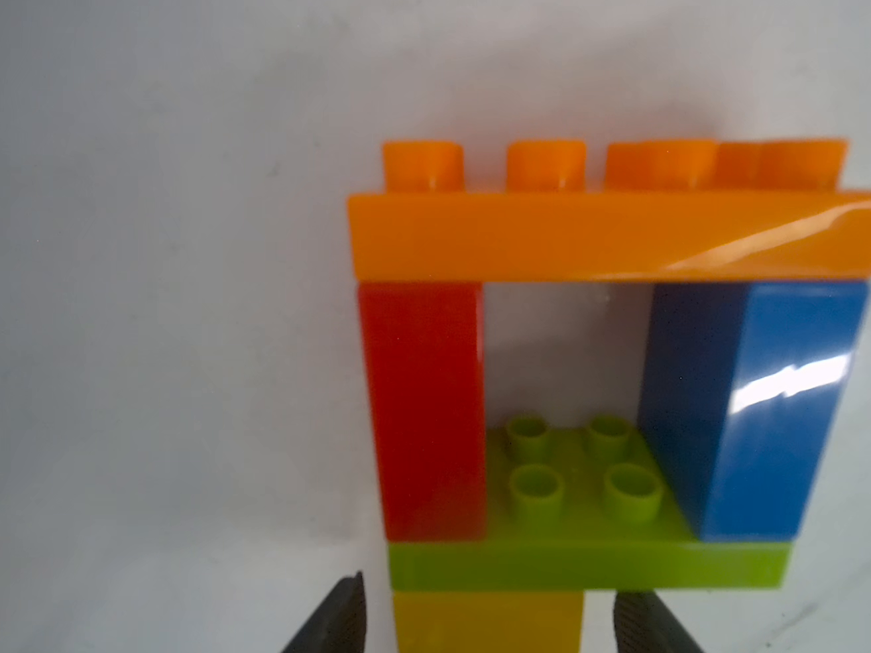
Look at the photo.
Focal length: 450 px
Suppose a half-photo thumbnail must exclude the part of the lime plate located at x=584, y=565. Which half, left or right, should it show? -> left
Would tapping the blue side brick located at x=771, y=410 from the left move it closer to the middle of the image? -> no
Sweeping the red side brick located at x=424, y=410 farther from the blue side brick located at x=771, y=410: fingers go on which side of the red side brick located at x=424, y=410, left or right, in the camera view? -> right
